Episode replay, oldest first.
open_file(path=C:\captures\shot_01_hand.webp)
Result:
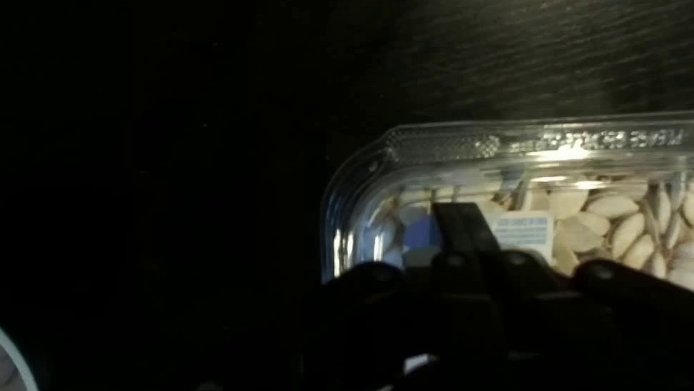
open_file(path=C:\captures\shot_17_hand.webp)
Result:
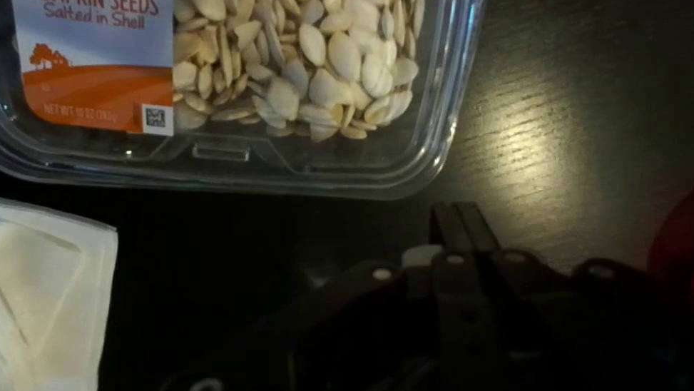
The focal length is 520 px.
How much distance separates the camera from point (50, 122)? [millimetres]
Roughly 197 millimetres.
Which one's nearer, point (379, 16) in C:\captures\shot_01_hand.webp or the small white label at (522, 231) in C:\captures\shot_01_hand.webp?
The small white label at (522, 231) in C:\captures\shot_01_hand.webp.
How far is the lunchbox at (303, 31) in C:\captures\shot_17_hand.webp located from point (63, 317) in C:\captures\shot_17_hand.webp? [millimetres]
Roughly 232 millimetres.
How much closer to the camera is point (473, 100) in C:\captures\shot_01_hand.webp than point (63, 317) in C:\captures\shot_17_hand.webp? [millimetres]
91 millimetres.
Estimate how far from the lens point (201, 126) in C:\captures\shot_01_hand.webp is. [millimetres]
Roughly 224 millimetres.
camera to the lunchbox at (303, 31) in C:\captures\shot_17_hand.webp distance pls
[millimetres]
Roughly 204 millimetres.
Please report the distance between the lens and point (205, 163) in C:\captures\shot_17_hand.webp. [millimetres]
Roughly 222 millimetres.
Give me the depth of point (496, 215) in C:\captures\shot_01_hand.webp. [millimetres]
Roughly 175 millimetres.
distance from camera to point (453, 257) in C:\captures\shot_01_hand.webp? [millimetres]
Roughly 127 millimetres.
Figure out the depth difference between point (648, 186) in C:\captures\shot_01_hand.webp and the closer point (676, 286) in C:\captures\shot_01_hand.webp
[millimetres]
Roughly 91 millimetres.
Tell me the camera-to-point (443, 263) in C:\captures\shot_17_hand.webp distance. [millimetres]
Roughly 126 millimetres.
